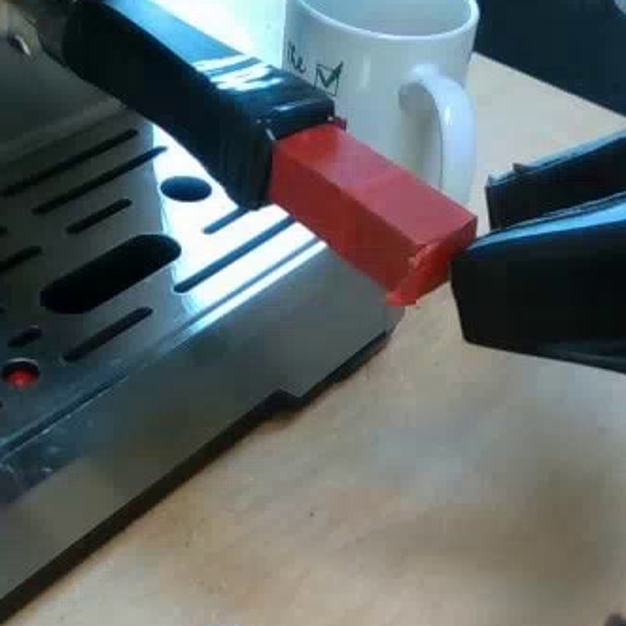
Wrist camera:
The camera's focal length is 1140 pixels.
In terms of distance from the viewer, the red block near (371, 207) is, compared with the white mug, closer.
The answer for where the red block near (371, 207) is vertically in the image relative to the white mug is down.
